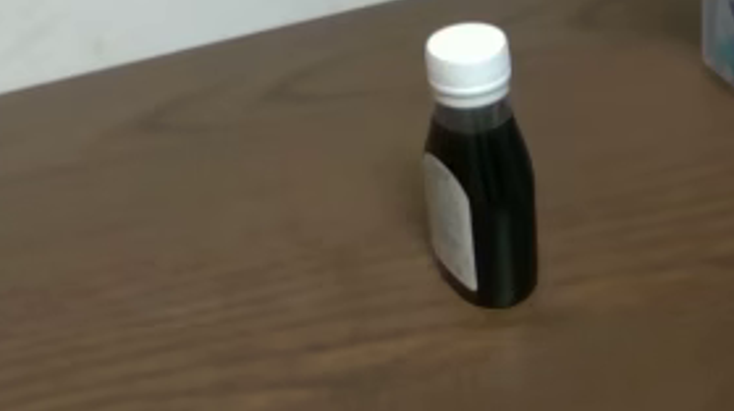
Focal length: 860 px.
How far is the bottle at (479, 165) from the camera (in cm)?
32.0
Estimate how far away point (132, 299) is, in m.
0.389
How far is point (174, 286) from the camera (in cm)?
39.3
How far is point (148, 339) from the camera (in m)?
0.365
